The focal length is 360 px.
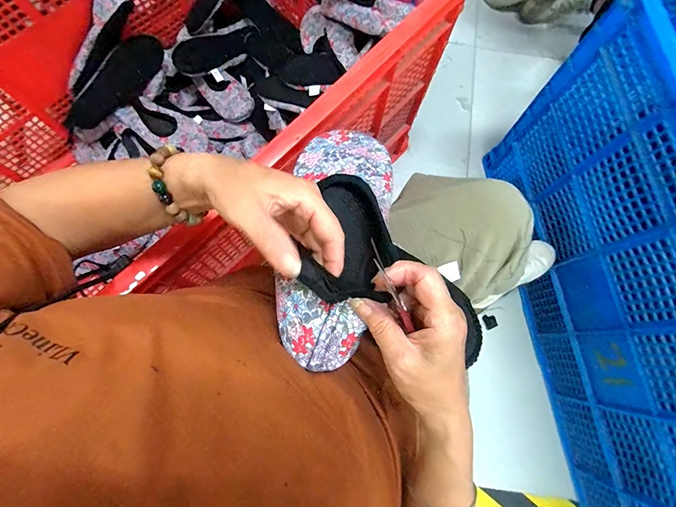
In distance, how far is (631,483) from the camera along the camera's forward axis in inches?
27.94

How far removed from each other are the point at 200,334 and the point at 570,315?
2.753 ft

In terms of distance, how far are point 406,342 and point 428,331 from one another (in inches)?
0.77

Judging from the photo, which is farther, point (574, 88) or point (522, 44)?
point (522, 44)

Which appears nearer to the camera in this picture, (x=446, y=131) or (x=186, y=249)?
(x=186, y=249)

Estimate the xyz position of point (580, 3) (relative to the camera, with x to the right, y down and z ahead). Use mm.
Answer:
(744, -768, 1118)

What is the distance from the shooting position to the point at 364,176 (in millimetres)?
367

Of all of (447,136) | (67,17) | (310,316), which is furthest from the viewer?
(447,136)

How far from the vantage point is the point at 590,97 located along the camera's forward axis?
65.8 cm

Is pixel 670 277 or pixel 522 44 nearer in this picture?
pixel 670 277

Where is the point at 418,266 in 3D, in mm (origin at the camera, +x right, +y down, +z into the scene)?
(56, 9, 252)

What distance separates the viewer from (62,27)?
2.447 feet

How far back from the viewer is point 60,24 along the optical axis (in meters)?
0.742

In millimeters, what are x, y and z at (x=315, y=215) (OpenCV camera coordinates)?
(-16, -26, 255)

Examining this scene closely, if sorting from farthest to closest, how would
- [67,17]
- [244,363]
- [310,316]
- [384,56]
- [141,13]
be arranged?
1. [141,13]
2. [67,17]
3. [384,56]
4. [310,316]
5. [244,363]

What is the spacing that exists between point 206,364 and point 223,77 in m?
0.884

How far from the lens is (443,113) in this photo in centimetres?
110.6

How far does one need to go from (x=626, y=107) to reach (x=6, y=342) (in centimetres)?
81.1

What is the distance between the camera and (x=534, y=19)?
3.874ft

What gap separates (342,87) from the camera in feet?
1.467

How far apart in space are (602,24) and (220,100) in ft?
2.601

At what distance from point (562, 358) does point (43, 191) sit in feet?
3.226

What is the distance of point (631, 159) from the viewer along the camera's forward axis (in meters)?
0.594
